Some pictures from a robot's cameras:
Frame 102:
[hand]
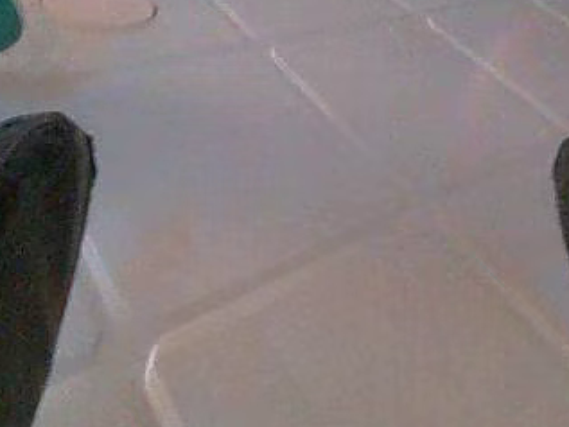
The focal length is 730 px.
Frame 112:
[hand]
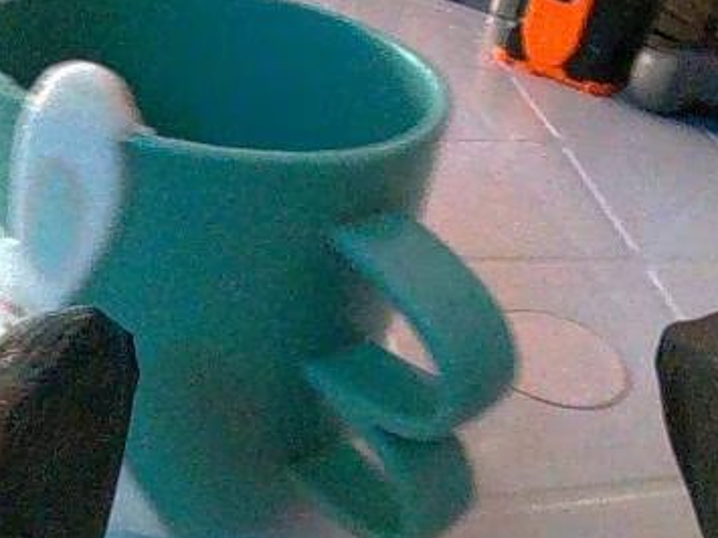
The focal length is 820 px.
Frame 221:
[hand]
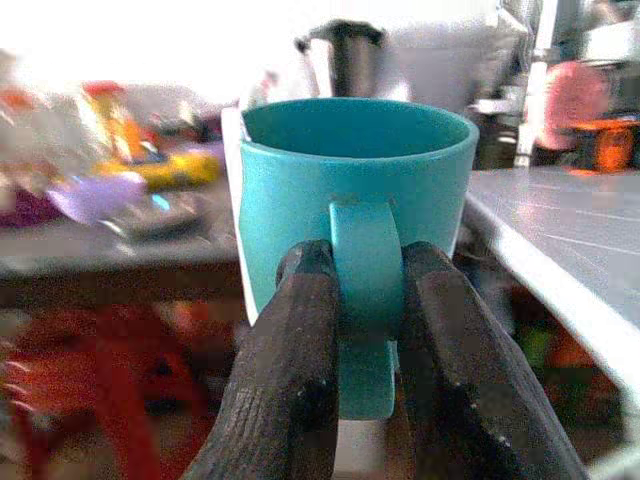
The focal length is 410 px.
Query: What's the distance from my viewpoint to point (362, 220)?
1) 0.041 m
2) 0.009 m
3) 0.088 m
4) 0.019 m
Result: 3
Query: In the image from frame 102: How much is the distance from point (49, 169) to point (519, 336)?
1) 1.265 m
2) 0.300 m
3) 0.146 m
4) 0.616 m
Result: 3
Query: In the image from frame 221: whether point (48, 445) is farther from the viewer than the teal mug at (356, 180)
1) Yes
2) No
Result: 1
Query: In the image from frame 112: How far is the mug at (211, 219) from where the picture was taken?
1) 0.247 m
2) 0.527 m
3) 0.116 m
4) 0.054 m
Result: 3
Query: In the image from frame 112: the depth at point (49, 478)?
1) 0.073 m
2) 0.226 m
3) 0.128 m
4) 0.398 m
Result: 1
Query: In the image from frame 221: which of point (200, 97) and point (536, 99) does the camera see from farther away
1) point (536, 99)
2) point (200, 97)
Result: 2
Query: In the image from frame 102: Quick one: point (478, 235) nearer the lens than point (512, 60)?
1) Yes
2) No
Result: 1
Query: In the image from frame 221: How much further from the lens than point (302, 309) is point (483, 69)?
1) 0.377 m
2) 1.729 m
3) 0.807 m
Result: 3
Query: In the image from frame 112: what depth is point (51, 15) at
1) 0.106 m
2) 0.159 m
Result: 2
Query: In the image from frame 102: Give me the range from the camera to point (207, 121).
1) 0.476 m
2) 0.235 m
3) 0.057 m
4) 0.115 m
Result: 2
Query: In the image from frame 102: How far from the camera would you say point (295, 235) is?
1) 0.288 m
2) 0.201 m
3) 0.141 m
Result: 2
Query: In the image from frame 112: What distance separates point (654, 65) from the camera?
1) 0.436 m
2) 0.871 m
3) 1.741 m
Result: 1
